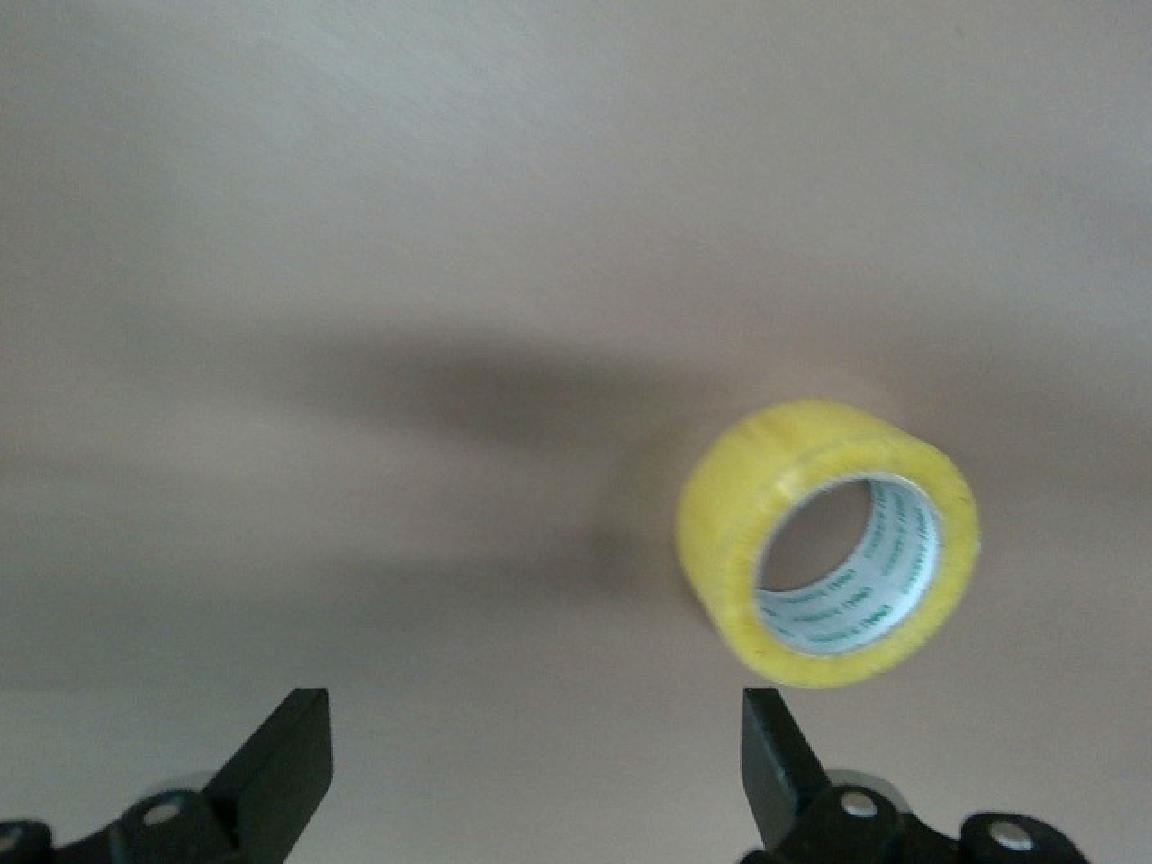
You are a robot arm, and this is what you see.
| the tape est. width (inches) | 5.0 |
